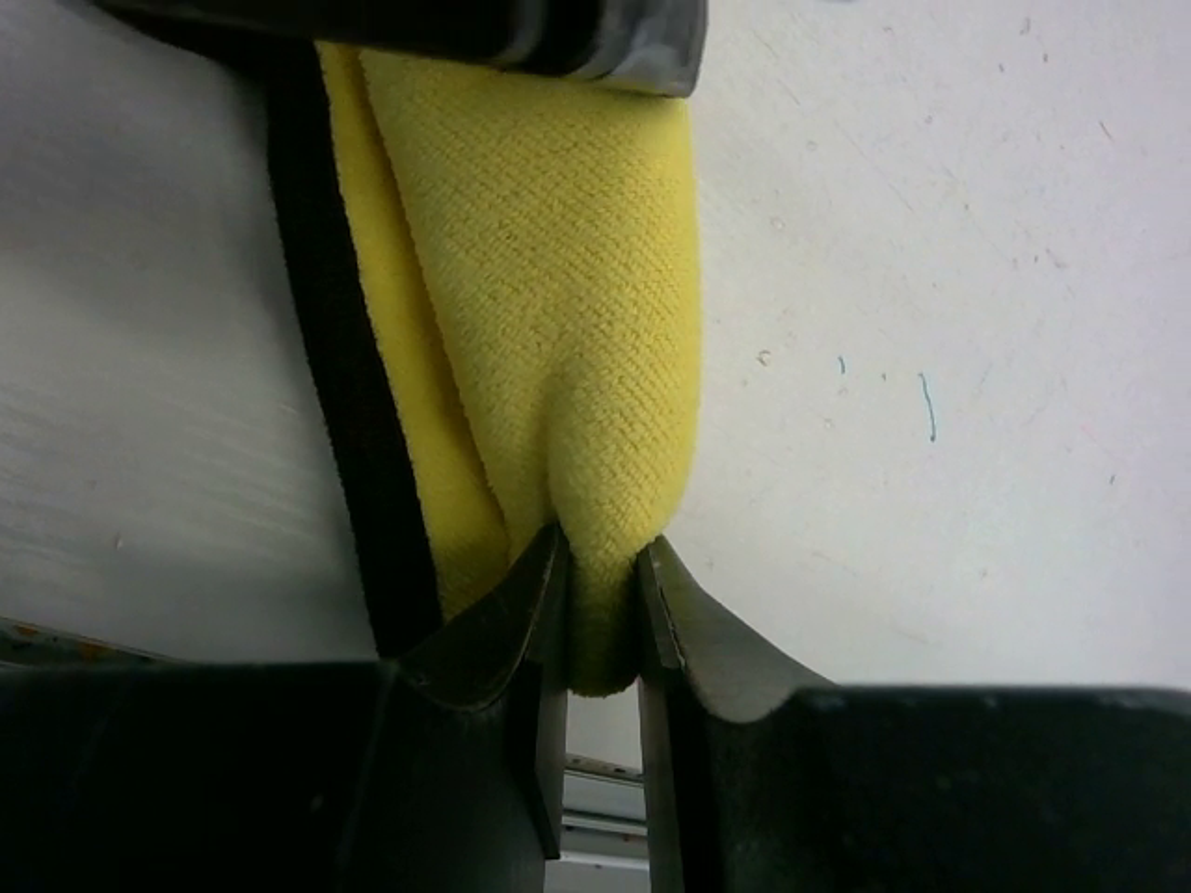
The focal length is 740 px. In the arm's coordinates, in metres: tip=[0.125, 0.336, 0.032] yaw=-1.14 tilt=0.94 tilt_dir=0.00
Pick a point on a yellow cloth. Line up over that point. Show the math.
Yellow cloth: at (518, 205)
Spot straight below the gripper: (549, 529)
Gap right in the picture ≈ -0.027 m
Gap up in the picture ≈ 0.060 m
Picture right, in the arm's axes = (cos(yaw), sin(yaw)) = (cos(-1.14), sin(-1.14)) = (0.418, -0.909)
Picture up, in the arm's axes = (-sin(yaw), cos(yaw)) = (0.909, 0.418)
Move = gap right * picture right + gap up * picture up = -0.027 * (0.418, -0.909) + 0.060 * (0.909, 0.418) = (0.043, 0.050) m
New position = tip + move = (0.125, 0.336) + (0.043, 0.050) = (0.168, 0.386) m
Length of the move = sqrt(0.043^2 + 0.050^2) = 0.066 m
Lined up before moving (within 0.02 m)? 0.066 >= 0.02, so no
